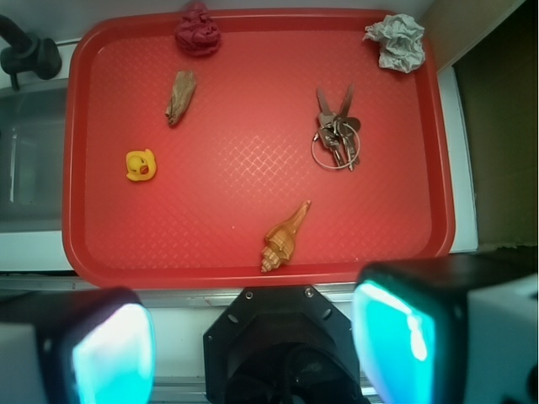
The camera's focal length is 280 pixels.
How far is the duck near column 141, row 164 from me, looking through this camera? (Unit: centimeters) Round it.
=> 28 centimeters
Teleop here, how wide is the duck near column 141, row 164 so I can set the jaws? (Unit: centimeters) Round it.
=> 3 centimeters
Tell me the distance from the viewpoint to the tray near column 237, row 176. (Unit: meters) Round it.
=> 0.30 meters
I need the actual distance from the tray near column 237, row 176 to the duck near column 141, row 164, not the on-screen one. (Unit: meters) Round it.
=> 0.10 meters
